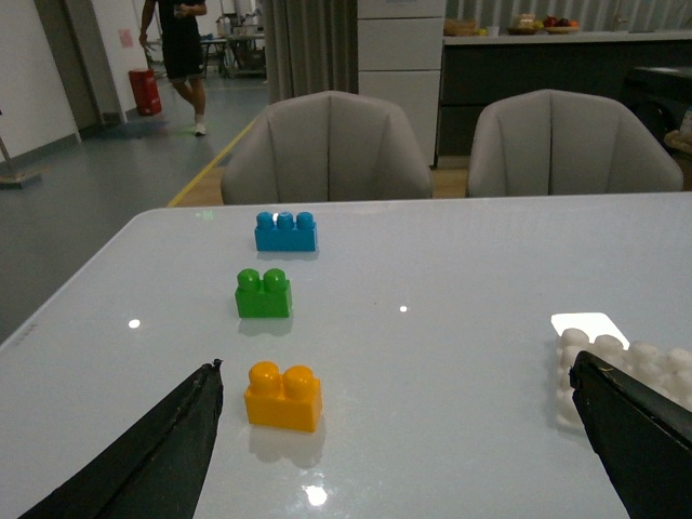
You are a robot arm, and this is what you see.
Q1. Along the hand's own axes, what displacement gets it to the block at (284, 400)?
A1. Left 6.2 cm, down 22.5 cm, forward 19.4 cm.

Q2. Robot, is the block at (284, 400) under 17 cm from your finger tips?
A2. No.

